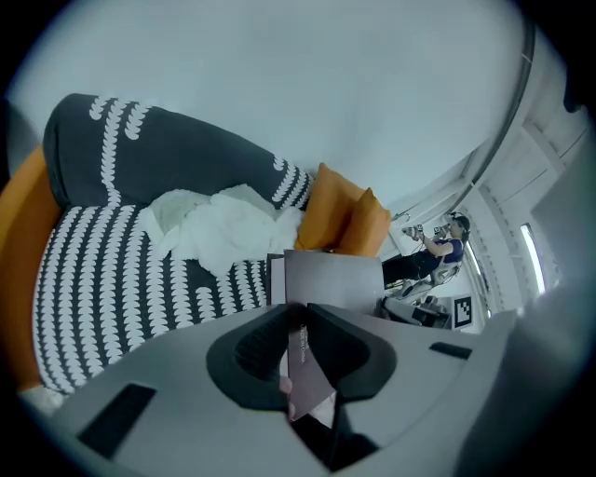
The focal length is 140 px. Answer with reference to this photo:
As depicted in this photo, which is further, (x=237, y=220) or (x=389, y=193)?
(x=389, y=193)

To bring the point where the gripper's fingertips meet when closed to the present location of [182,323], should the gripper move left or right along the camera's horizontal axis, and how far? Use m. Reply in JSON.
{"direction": "left", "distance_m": 0.303}

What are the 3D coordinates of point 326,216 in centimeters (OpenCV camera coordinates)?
(13.3, -8.8, 62.6)

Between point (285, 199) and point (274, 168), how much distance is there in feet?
0.530

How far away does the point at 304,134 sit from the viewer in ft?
1.527

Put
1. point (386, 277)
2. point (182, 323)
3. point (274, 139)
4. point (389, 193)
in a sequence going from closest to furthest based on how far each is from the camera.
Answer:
point (182, 323) < point (274, 139) < point (389, 193) < point (386, 277)

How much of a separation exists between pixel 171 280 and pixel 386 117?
1014 millimetres

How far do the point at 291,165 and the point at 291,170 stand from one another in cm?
2.1

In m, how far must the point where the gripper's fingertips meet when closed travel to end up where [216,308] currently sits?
0.379

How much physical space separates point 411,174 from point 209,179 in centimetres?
139.3

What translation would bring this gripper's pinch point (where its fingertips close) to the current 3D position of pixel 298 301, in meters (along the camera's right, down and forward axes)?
(-0.007, 0.001, 0.001)

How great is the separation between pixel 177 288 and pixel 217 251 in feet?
0.519

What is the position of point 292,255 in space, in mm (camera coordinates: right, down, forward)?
(-3, 17, 119)

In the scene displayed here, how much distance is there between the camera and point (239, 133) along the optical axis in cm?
38.2

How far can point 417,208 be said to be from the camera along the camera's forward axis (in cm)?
254.9

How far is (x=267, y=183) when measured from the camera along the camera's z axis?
0.524 metres

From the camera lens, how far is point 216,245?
0.398 meters

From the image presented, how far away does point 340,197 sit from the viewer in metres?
0.630

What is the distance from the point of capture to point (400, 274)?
1.407 m

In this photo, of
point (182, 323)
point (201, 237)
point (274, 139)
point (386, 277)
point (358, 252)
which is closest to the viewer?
point (182, 323)

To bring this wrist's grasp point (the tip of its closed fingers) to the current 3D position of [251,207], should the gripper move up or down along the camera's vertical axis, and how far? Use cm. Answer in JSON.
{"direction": "up", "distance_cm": 16.1}

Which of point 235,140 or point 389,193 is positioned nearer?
point 235,140

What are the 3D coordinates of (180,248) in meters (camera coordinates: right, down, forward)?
(-0.340, 0.036, 0.342)

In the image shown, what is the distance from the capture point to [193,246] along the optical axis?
1.182 ft

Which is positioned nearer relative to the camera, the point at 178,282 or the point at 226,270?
the point at 178,282

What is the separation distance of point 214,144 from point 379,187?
1096mm

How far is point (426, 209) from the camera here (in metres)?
2.428
